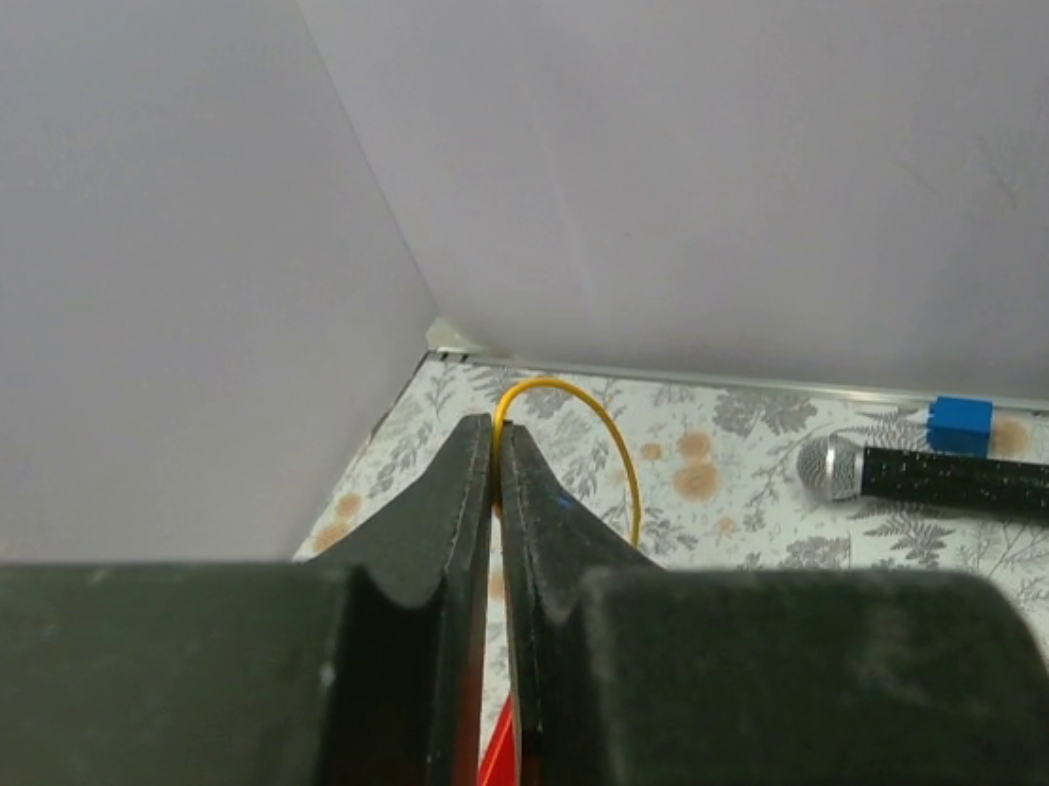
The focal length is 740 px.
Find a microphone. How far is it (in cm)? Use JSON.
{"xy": [840, 469], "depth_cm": 56.2}
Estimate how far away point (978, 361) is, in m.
0.627
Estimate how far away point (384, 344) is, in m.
0.852
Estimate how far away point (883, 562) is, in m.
0.539
